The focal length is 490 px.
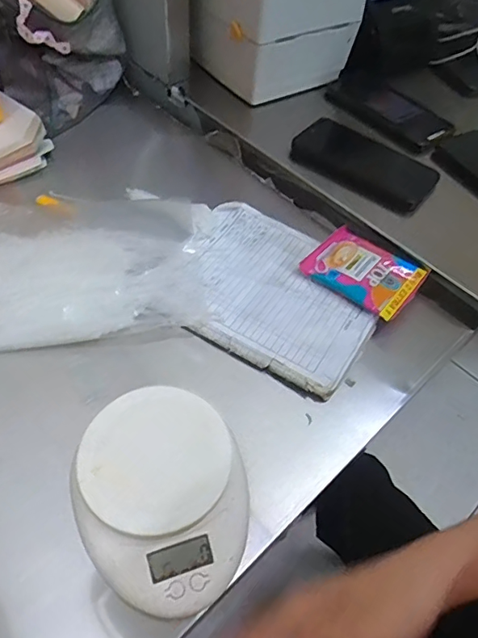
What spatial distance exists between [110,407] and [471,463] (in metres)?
1.200

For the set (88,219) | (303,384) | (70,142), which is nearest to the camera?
(303,384)

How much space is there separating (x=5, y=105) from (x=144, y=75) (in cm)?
19.9

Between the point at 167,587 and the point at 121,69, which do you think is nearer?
the point at 167,587

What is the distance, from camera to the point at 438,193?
0.582 m

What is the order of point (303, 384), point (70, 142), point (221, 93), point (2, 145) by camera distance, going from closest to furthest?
point (303, 384), point (2, 145), point (221, 93), point (70, 142)

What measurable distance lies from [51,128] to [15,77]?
0.071 m

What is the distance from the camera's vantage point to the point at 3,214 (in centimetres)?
49.9

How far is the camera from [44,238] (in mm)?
491

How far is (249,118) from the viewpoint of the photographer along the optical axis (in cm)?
67.0

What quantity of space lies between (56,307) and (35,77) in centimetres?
35.2

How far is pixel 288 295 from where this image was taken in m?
0.481

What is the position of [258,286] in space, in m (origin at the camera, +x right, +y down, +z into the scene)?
(0.019, -0.032, 0.484)

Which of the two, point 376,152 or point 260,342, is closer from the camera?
point 260,342

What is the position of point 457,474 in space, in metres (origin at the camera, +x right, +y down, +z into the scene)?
(0.567, 0.404, 1.278)

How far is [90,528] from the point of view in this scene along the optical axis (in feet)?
1.065

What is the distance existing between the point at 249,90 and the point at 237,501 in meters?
0.516

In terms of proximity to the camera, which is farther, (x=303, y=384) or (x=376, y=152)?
(x=376, y=152)

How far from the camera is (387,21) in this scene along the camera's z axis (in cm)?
71.1

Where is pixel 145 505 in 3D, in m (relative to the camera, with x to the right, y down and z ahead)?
(-0.062, 0.124, 0.328)

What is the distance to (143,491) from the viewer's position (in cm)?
33.4

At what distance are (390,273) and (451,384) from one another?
3.300 feet

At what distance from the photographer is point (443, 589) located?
0.262 m
